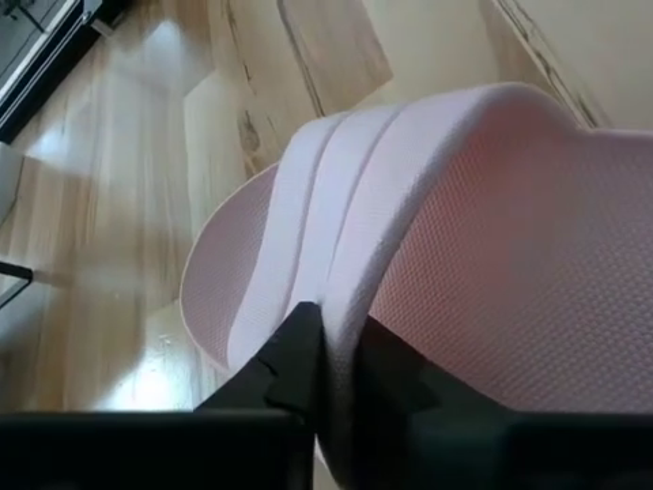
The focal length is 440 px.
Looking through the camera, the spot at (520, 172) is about 14.1 cm away.
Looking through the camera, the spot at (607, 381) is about 12.1 cm away.
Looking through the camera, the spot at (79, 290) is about 30.0 cm away.
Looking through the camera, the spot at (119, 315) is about 26.0 cm away.
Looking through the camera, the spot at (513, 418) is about 3.7 cm away.
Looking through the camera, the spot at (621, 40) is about 13.9 cm away.
